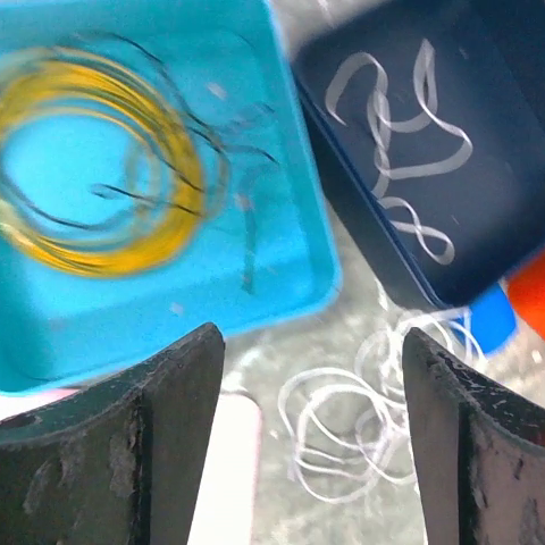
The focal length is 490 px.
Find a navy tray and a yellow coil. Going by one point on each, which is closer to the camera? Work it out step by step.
Navy tray: pixel (542, 169), depth ≈ 38.3 cm
Yellow coil: pixel (47, 82), depth ≈ 26.9 cm
Depths: 26.9 < 38.3
Closer: yellow coil
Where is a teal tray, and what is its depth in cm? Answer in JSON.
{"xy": [57, 328], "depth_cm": 27.7}
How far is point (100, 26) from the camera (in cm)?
26.9
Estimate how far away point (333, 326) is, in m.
0.329
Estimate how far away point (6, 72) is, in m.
0.265
